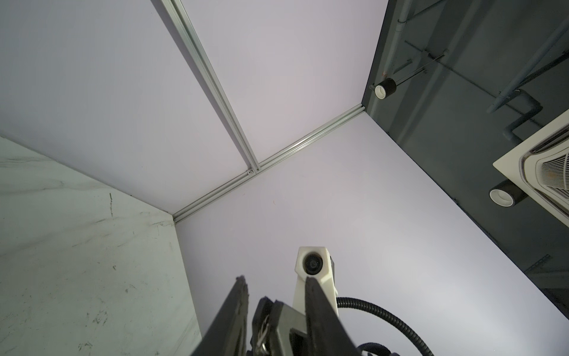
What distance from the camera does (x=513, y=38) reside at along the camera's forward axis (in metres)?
1.588

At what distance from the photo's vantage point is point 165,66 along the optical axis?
43.5cm

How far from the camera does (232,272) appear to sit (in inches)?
28.95

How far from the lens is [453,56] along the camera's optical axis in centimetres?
206.6

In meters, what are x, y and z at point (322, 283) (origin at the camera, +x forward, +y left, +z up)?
(0.195, -0.042, -0.099)

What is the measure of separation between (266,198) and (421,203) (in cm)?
58.2

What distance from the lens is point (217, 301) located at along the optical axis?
0.704m

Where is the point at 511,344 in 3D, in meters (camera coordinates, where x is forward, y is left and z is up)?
(0.549, -0.638, -0.433)

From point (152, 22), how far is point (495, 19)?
8.422 ft

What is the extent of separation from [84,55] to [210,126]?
0.956 ft

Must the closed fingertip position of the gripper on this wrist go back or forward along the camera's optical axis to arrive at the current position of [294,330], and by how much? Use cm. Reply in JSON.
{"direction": "forward", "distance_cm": 2.7}

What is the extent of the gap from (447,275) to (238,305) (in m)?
0.818

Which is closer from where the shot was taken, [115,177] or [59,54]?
[59,54]

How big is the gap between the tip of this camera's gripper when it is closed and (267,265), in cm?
68.5

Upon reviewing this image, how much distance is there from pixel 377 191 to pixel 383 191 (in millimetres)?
24

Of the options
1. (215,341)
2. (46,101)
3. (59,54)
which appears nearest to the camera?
(215,341)

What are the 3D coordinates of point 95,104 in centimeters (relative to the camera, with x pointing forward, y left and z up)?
(42.3, 38.9, 14.0)

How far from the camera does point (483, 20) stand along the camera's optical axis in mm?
1725

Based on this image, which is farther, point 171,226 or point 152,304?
point 171,226

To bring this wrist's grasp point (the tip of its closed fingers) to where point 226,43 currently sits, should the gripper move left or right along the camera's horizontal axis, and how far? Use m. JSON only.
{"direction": "left", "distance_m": 0.117}

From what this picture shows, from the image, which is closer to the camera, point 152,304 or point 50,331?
point 50,331

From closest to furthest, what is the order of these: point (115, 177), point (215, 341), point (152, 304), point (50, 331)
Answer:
point (215, 341) < point (50, 331) < point (152, 304) < point (115, 177)

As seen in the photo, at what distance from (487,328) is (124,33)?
110.9 cm

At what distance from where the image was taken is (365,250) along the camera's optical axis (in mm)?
697

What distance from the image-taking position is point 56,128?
41.8 centimetres

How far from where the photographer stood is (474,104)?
80.03 inches

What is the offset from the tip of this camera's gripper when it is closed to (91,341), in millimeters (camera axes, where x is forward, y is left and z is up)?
(245, 318, -213)
